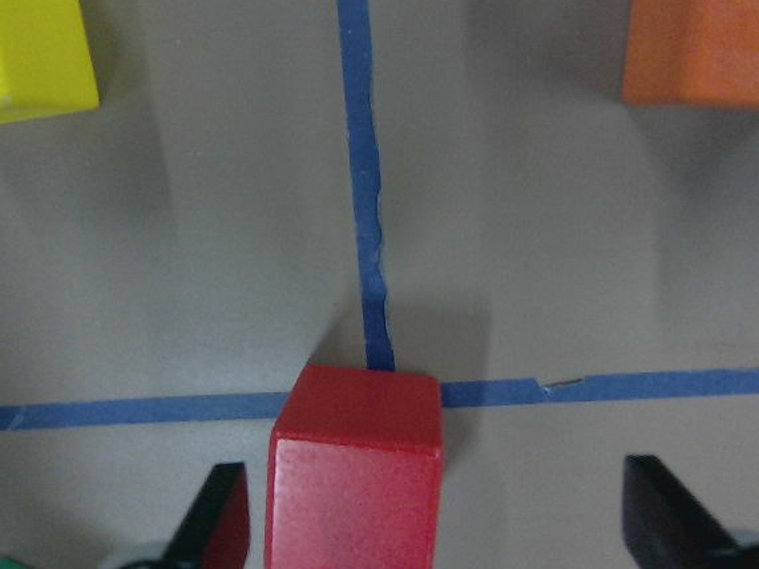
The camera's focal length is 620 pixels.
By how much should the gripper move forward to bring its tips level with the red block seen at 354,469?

roughly 1.4 cm

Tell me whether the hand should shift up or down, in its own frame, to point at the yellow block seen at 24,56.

up

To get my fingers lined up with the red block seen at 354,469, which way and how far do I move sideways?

left 2.1 cm

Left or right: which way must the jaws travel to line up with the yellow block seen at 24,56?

left

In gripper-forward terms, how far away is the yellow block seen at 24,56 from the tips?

roughly 1.9 cm

